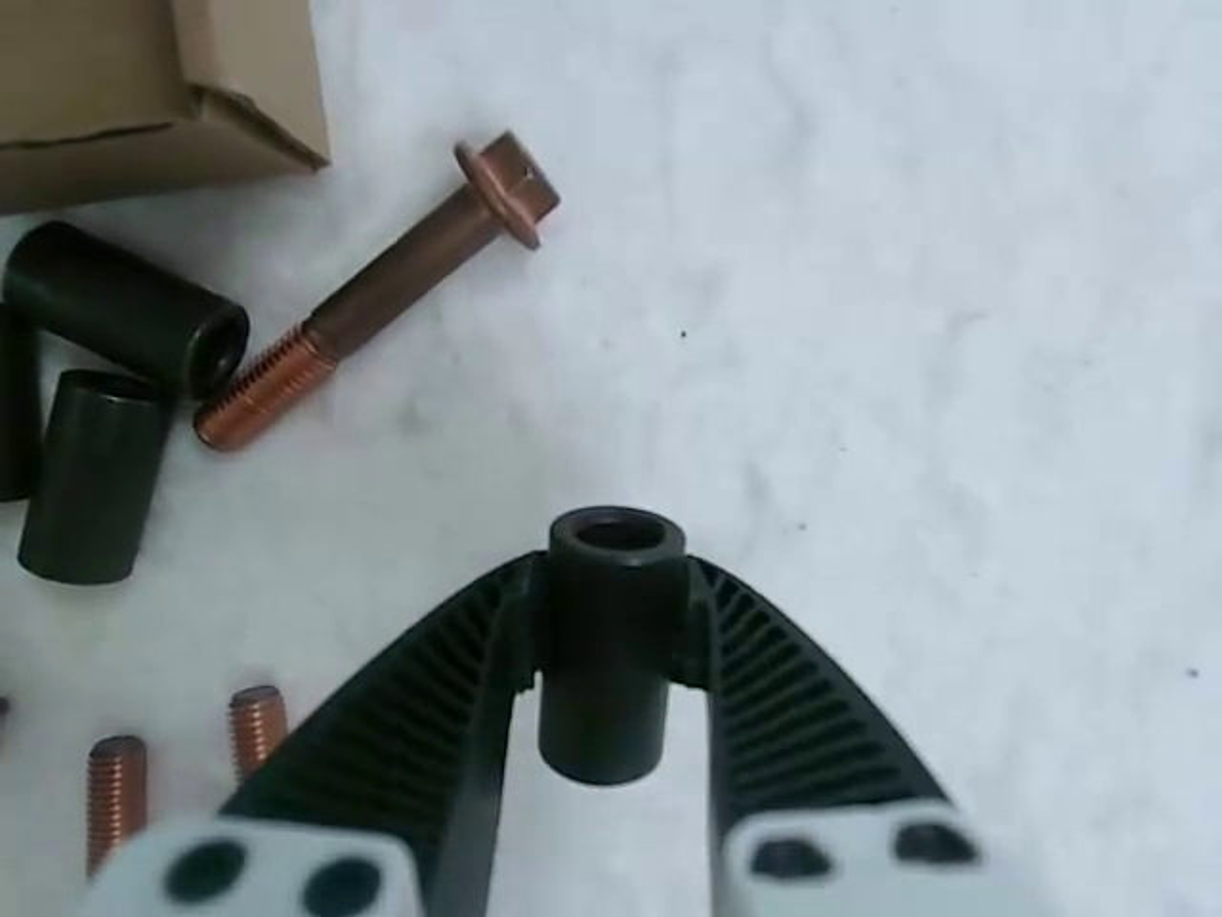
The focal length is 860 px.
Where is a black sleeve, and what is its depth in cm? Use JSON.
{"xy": [606, 661], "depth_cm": 11.9}
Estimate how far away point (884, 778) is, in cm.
8.7
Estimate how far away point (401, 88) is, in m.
0.15
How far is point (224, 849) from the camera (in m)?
0.07
